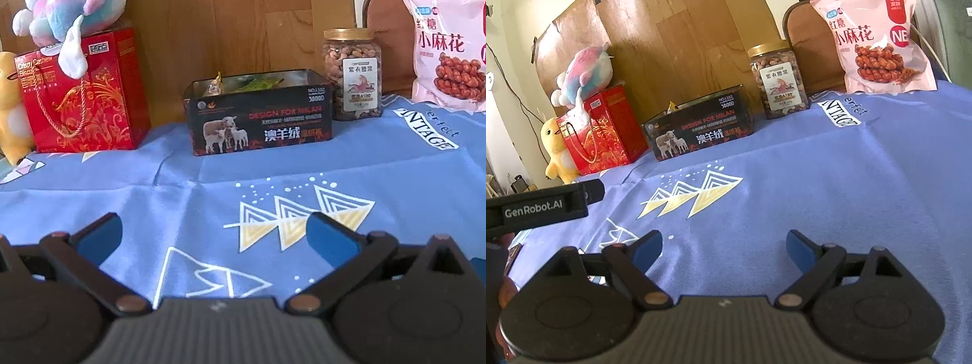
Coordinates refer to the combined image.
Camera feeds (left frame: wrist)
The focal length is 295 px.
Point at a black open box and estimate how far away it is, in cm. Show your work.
Pixel: (260, 119)
Edge pixels: (186, 119), (332, 102)
Size in pixels = √((332 − 186)² + (119 − 102)²) = 147 px
Physical size ≈ 19.7 cm
Distance from the camera = focal length × physical size / size in pixels = 295 × 19.7 / 147 = 39.5 cm
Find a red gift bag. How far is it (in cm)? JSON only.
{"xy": [81, 97], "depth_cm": 42.7}
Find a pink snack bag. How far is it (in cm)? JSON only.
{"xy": [459, 50], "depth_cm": 35.4}
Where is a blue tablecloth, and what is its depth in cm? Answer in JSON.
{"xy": [408, 184], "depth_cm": 26.4}
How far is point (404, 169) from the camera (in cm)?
28.5
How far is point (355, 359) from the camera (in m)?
0.040
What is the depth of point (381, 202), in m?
0.253
